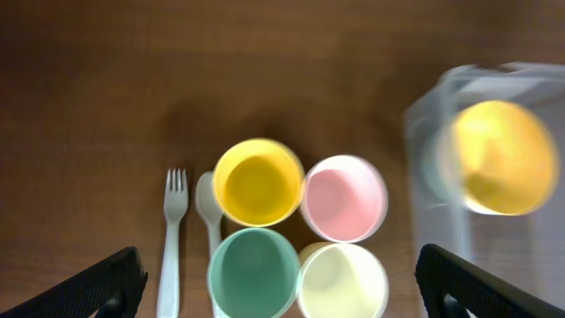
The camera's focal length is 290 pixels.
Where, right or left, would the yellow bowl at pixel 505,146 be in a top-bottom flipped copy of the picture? Right.
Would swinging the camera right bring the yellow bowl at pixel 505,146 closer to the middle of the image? Yes.
